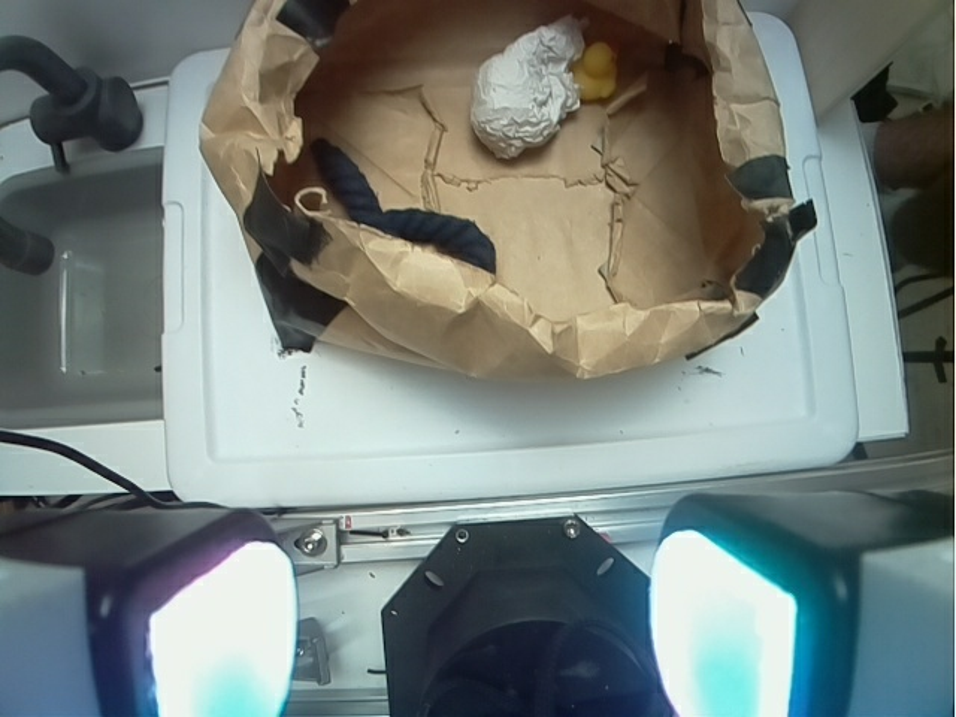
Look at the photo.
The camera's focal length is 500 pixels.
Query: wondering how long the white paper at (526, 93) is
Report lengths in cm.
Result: 7.6
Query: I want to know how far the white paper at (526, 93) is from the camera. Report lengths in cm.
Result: 26.4
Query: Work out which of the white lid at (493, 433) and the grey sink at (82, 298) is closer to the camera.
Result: white lid
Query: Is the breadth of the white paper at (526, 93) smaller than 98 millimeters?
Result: yep
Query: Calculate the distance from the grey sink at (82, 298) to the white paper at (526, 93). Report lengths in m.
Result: 0.322
